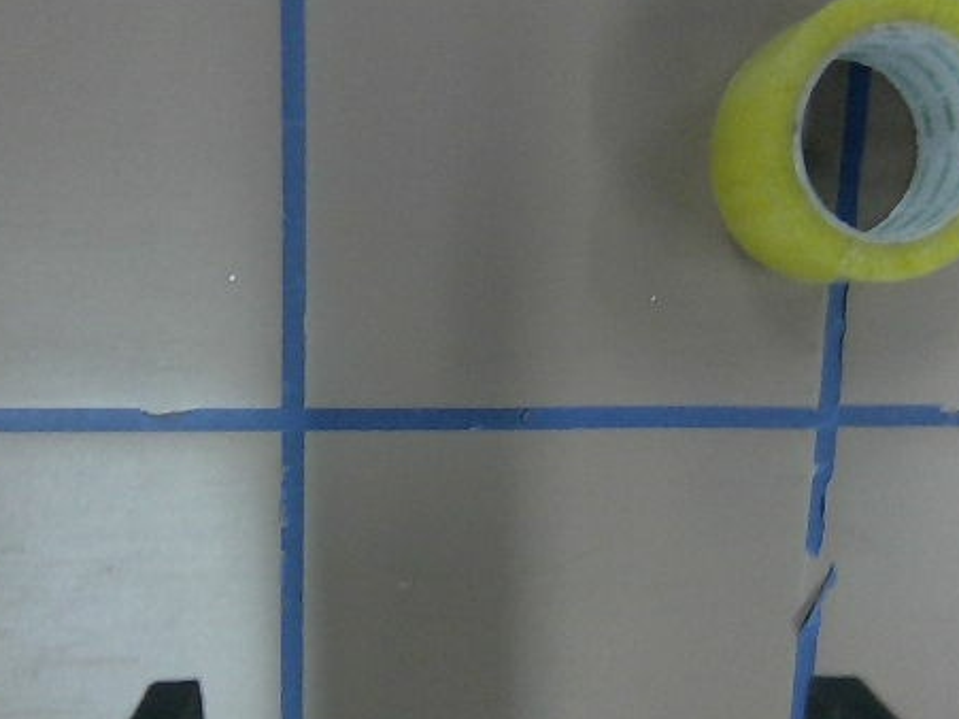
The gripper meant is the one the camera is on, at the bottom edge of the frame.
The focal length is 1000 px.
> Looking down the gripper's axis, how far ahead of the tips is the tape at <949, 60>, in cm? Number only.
26.8
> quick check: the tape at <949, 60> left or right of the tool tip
right
